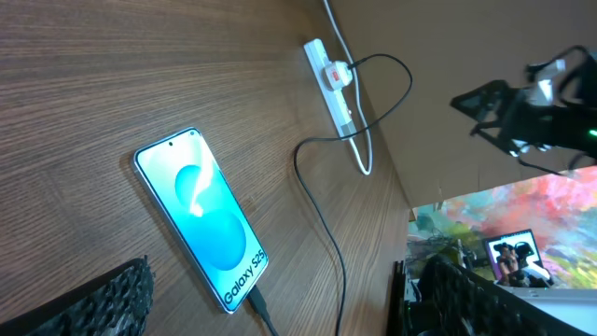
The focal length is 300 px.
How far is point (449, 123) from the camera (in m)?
0.896
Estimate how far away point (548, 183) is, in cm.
177.6
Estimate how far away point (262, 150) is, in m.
0.358
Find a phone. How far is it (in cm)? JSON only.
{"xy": [174, 164], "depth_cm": 23.3}
